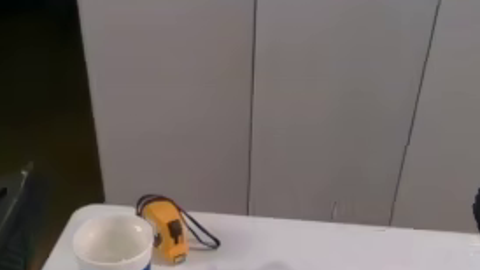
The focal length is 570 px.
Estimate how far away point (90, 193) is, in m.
2.083
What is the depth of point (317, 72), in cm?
134.3
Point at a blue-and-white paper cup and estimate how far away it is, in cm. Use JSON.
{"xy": [114, 237], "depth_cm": 55.7}
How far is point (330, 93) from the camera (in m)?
1.374
